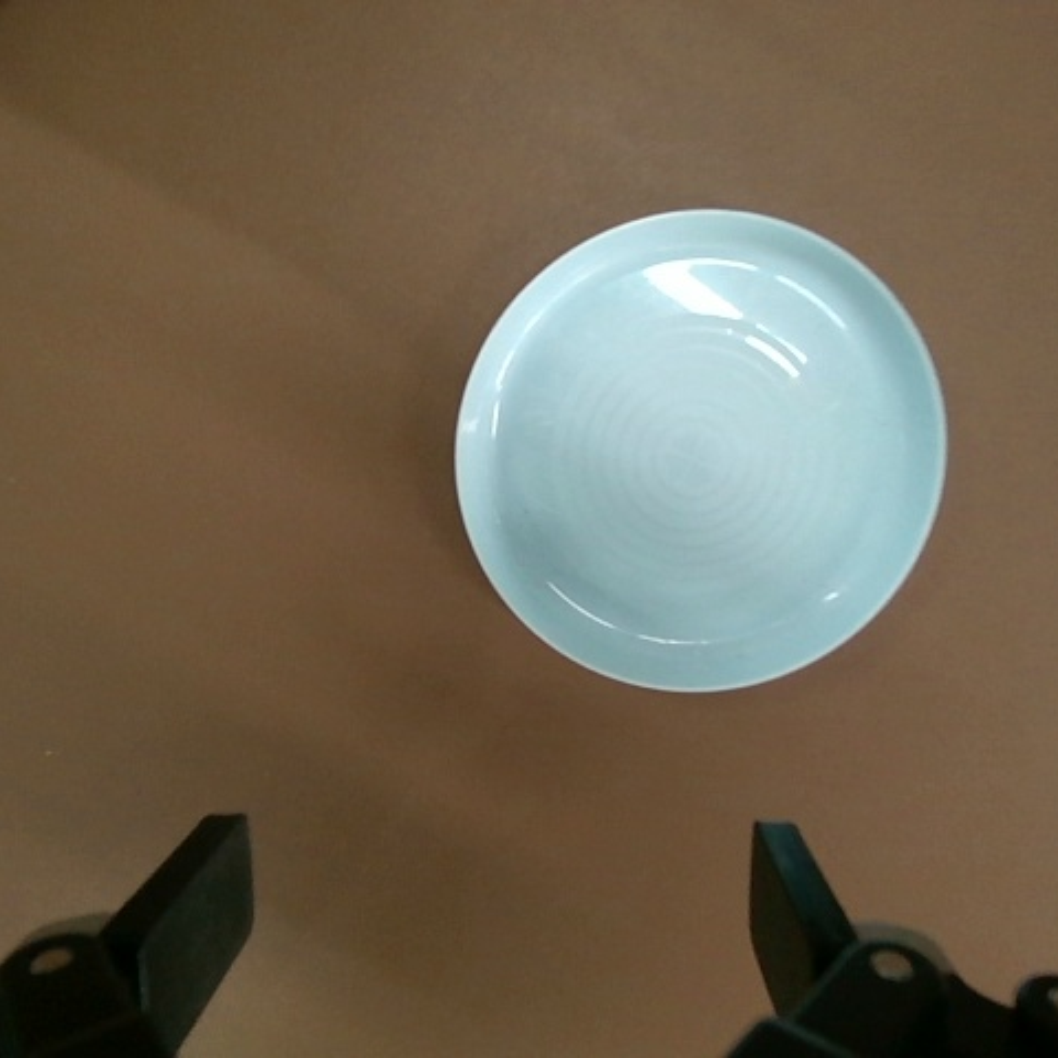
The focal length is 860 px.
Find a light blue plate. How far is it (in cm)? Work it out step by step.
Position in the image: (704, 424)
Edges: (457, 450), (944, 450)
Span in pixels = 944 - 457 = 487 px
Physical span ~ 18.3 cm
Depth = focal length * physical span / span in pixels = 860 * 18.3 / 487 = 32.3 cm
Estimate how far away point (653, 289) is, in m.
0.32
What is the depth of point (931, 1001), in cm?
9.8
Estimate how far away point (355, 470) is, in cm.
34.6
